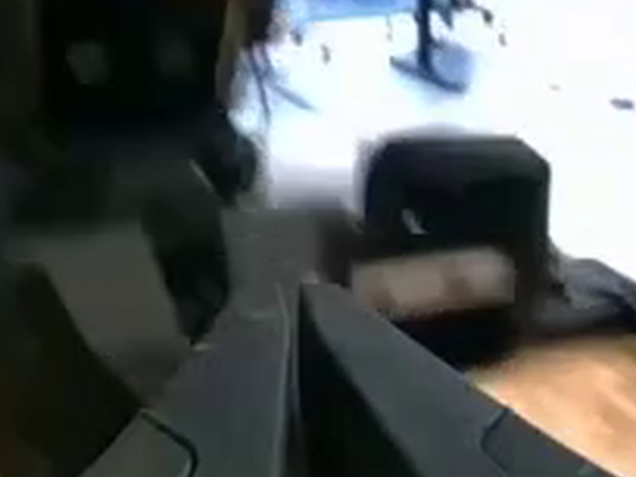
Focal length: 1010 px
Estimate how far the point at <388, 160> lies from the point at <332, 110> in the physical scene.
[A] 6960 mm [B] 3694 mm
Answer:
[B] 3694 mm
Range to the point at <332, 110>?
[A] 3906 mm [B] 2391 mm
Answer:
[A] 3906 mm
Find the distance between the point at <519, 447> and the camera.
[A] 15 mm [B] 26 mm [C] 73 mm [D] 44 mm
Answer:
[C] 73 mm
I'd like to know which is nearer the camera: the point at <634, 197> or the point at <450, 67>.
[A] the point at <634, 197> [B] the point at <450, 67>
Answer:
[A] the point at <634, 197>
